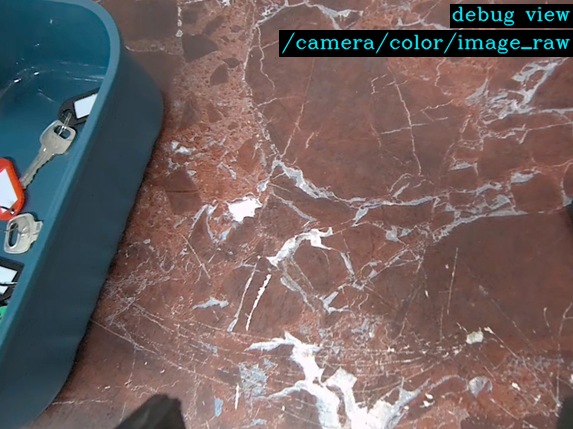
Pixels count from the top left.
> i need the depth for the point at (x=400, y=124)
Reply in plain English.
The scene depth at the point at (x=400, y=124) is 24.8 cm.
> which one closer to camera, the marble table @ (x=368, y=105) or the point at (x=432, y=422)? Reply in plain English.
Measured from the camera, the closer of the marble table @ (x=368, y=105) and the point at (x=432, y=422) is the point at (x=432, y=422).
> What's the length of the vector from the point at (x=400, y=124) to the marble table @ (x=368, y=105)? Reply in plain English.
Going straight from the point at (x=400, y=124) to the marble table @ (x=368, y=105) covers 2.6 cm.
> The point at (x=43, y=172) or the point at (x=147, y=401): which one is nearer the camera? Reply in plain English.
Of the point at (x=43, y=172) and the point at (x=147, y=401), the one in front from the camera's view is the point at (x=147, y=401).
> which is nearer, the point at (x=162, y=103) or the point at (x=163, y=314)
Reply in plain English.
Measured from the camera, the closer of the point at (x=162, y=103) and the point at (x=163, y=314) is the point at (x=163, y=314).
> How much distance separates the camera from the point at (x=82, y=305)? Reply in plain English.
The distance between the camera and the point at (x=82, y=305) comes out to 26.4 cm.
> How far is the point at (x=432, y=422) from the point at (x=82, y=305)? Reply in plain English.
The point at (x=432, y=422) and the point at (x=82, y=305) are 20.7 cm apart.
